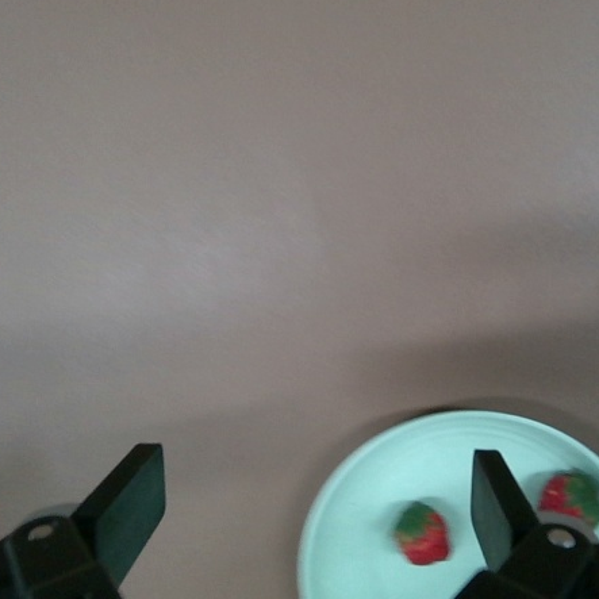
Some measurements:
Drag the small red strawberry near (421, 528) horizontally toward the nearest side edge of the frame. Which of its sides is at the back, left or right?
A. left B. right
A
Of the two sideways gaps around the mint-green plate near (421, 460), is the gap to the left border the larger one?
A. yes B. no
A
